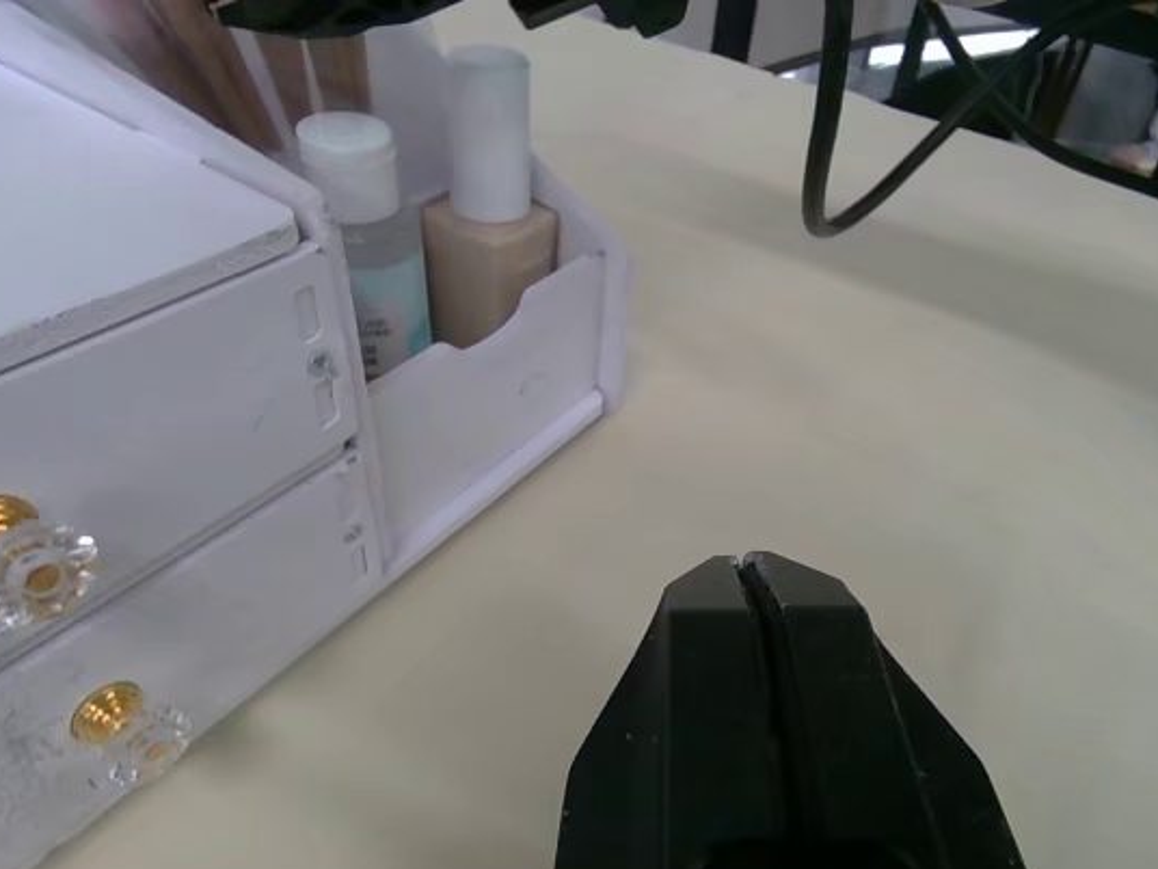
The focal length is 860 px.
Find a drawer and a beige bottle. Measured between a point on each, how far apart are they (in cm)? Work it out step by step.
Drawer: at (139, 433), depth ≈ 15.7 cm
Beige bottle: at (491, 238), depth ≈ 25.8 cm
Gap in the image plane ≈ 8.1 cm
Depth gap = 25.8 - 15.7 = 10.1 cm
Distance = sqrt(gap in the image plane^2 + depth gap^2) = sqrt(8.1^2 + 10.1^2) = 12.9 cm
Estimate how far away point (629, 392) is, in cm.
34.1
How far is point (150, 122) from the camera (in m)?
0.185
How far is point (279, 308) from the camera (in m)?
0.171
